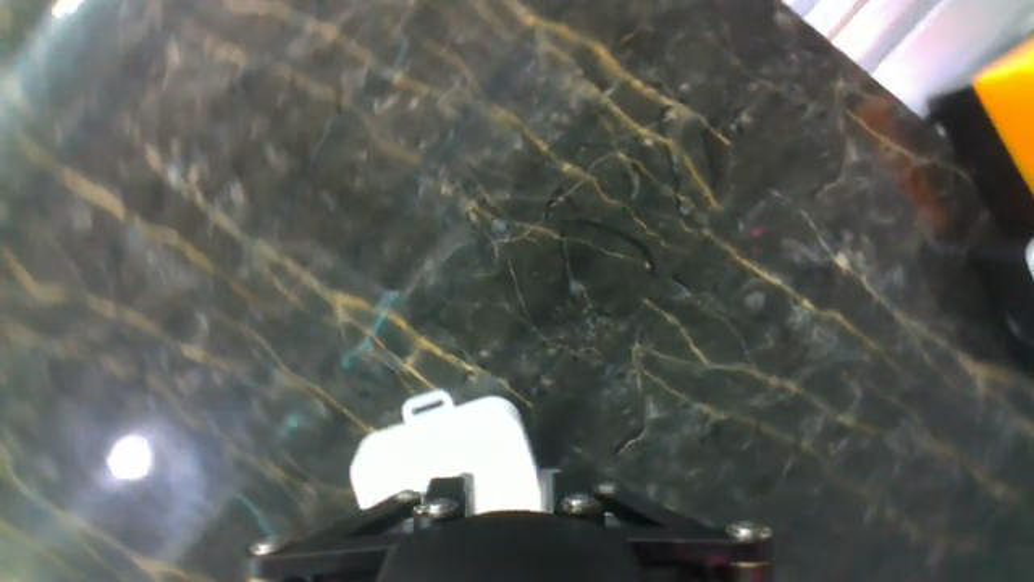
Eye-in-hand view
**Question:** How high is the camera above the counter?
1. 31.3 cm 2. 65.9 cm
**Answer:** 1. 31.3 cm

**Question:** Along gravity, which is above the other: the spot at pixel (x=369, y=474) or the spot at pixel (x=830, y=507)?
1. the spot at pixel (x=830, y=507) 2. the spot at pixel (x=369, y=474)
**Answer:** 2. the spot at pixel (x=369, y=474)

